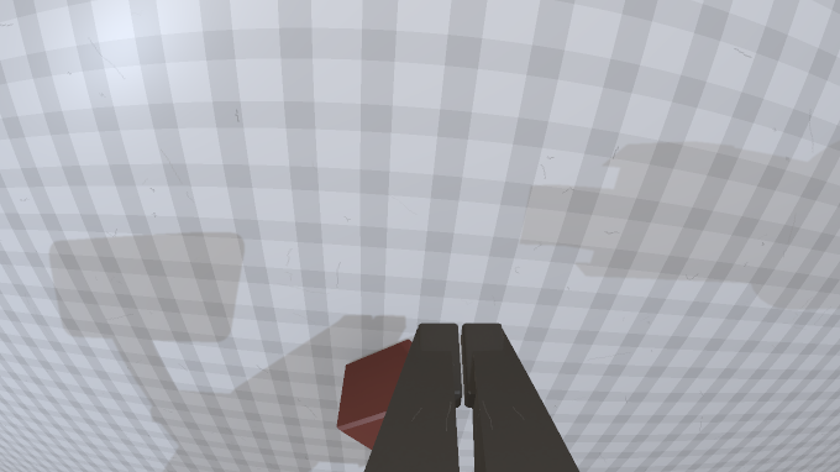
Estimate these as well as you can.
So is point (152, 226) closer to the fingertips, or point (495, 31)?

point (495, 31)

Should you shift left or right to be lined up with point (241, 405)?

left

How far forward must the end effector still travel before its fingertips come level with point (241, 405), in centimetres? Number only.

3.4

